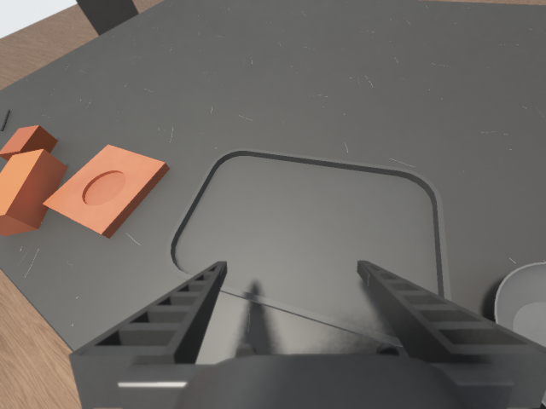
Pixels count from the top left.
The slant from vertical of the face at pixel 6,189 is 90 degrees.
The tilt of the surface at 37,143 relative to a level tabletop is 90 degrees.
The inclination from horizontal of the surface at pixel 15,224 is 89 degrees.
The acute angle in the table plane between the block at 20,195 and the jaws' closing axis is 81 degrees.
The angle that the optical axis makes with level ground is 57 degrees.
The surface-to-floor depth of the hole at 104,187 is 4 millimeters.
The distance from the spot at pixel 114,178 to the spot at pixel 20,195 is 79 millimeters.
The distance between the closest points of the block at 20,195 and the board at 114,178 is 5 millimeters.
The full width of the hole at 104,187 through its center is 45 millimeters.
